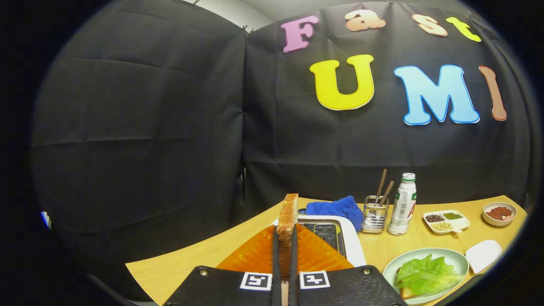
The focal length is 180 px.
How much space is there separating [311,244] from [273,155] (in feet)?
2.72

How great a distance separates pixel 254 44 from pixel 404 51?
0.92 metres

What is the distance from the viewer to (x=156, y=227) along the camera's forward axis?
59.8 centimetres

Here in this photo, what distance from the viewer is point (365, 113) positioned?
63.6 cm

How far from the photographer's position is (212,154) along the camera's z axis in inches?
34.33

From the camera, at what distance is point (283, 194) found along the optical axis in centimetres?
90.3

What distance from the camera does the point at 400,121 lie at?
543 mm

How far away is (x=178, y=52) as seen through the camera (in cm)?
64.4

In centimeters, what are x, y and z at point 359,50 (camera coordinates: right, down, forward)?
(39.5, -55.6, 61.5)

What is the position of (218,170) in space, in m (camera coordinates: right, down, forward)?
(-0.284, 0.103, 0.906)

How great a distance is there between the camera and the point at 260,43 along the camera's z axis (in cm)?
95.3

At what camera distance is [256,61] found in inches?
37.98

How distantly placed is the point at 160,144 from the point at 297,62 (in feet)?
2.66

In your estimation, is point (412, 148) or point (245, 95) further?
point (245, 95)

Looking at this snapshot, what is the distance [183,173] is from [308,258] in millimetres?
785

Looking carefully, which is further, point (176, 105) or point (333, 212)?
point (176, 105)

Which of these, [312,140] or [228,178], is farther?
[228,178]
